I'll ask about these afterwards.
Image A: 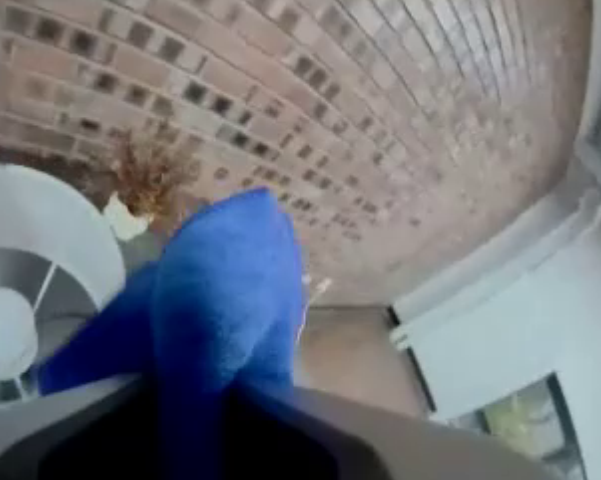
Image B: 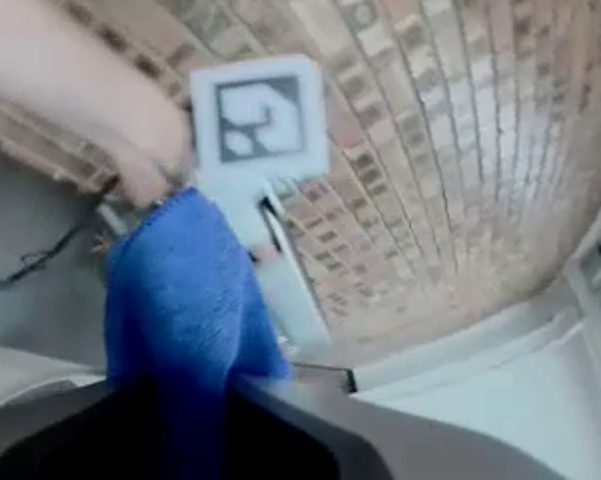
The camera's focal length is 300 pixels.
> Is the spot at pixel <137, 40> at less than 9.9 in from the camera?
no
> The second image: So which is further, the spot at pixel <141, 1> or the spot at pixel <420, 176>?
the spot at pixel <420, 176>
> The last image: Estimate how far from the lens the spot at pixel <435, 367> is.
~125.7 in
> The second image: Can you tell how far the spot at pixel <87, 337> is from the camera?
~16.0 in
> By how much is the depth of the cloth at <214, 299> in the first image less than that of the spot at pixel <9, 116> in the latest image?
8.8 in
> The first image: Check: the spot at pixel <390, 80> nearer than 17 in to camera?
no
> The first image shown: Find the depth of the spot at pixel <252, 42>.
~22.5 in
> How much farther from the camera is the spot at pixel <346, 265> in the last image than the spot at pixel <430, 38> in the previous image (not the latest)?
13.7 in
